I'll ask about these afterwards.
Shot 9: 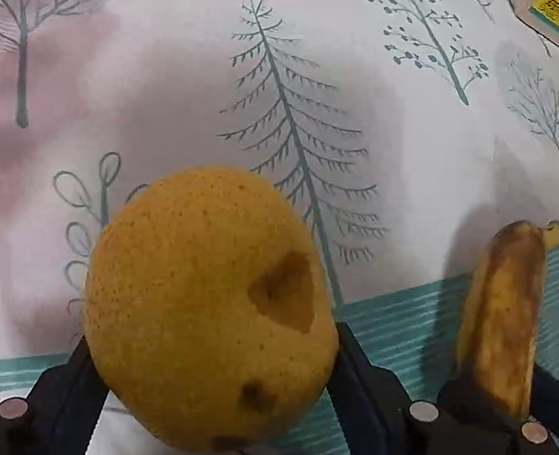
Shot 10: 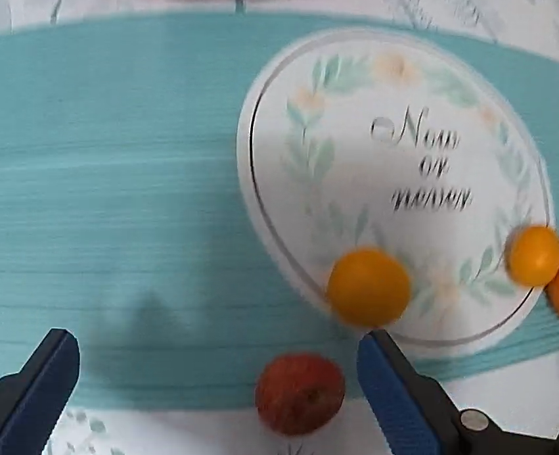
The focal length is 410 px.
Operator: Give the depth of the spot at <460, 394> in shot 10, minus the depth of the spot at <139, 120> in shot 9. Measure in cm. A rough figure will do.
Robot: 3
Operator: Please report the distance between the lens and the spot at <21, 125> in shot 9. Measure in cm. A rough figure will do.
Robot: 13
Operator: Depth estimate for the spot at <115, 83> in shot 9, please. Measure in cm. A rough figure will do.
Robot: 15
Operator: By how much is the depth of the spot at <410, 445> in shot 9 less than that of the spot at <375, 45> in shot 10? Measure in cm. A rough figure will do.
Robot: 17
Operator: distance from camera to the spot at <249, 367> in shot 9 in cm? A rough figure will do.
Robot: 8
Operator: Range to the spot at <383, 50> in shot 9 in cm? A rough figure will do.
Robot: 19
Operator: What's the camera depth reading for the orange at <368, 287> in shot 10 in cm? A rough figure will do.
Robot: 15
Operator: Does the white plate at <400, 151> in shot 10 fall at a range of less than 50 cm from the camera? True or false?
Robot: True
